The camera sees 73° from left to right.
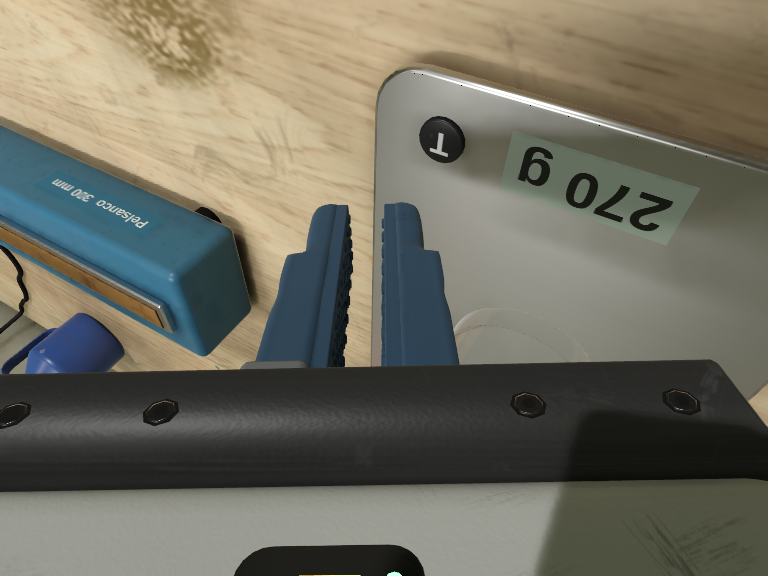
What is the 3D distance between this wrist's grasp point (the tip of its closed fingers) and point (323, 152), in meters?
0.108

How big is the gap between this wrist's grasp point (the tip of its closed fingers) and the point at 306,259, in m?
0.038

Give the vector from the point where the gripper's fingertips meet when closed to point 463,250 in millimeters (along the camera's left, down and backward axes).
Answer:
(-39, 1, -63)

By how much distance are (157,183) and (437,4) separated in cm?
24.6

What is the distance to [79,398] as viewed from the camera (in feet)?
0.245

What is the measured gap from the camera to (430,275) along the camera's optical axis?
4.80 inches

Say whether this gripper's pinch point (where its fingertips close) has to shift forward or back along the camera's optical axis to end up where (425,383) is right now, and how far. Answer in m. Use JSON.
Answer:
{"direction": "back", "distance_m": 0.088}

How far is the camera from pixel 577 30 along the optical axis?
0.164 m

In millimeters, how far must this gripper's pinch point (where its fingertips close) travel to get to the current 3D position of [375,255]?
95

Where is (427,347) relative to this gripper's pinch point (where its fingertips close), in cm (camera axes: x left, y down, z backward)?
(-1.3, 2.9, 6.2)

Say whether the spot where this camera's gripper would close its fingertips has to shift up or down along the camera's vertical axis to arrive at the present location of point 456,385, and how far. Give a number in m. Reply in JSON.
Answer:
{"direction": "down", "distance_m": 0.031}

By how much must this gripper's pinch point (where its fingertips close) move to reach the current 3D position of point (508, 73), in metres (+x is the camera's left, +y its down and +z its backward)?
(-0.049, -0.058, -0.021)

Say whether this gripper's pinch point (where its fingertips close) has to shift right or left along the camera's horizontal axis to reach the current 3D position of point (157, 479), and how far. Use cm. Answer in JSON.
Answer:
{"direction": "left", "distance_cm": 2.2}

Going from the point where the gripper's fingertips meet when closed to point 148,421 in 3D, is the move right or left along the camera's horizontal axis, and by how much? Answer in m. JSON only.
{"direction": "left", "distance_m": 0.027}

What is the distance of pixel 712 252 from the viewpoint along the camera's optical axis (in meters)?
0.170

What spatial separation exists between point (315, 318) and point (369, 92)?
0.141m

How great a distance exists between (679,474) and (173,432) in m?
0.064

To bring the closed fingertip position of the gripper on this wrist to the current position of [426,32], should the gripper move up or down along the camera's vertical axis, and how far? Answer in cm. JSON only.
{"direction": "up", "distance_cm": 7.5}

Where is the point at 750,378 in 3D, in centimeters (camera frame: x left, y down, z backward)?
(-13.6, 3.4, -19.5)

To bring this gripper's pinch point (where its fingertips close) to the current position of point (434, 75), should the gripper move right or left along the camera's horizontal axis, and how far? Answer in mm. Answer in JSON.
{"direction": "right", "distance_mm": 22}
